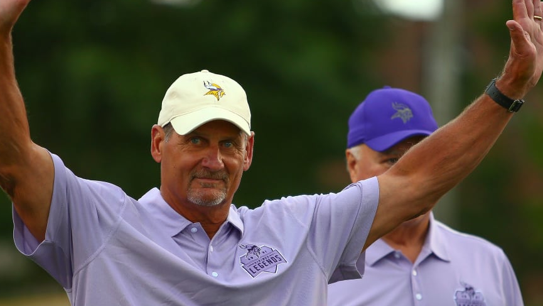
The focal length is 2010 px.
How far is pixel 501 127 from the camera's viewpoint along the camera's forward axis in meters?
6.69

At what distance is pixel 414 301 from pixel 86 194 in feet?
6.80

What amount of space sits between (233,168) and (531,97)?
69.0 metres

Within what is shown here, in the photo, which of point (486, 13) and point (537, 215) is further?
point (537, 215)

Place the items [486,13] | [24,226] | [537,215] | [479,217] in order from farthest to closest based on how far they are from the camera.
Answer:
[479,217]
[537,215]
[486,13]
[24,226]

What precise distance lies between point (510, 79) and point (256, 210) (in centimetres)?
94

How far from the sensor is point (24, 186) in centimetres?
576

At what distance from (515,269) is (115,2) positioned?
4390cm

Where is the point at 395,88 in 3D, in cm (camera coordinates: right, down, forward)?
(53, -27, 860)

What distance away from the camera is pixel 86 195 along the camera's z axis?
20.0 feet

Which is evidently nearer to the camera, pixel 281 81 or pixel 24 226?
pixel 24 226

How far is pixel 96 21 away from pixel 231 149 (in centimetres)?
2976

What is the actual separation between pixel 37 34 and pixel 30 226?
101 ft

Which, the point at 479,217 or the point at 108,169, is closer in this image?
the point at 108,169

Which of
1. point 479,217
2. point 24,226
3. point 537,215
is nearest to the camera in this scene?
point 24,226

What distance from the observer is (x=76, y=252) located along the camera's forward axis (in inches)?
238

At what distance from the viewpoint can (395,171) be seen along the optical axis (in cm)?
675

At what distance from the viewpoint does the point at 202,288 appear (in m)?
6.12

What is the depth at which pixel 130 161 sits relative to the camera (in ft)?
122

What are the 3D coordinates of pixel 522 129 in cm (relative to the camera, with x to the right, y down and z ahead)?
(741, -69, 5959)

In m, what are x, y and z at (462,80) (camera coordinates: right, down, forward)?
(5.33, -2.03, 56.32)

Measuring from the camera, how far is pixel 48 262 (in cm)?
609

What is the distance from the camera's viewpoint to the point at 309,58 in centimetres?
3623
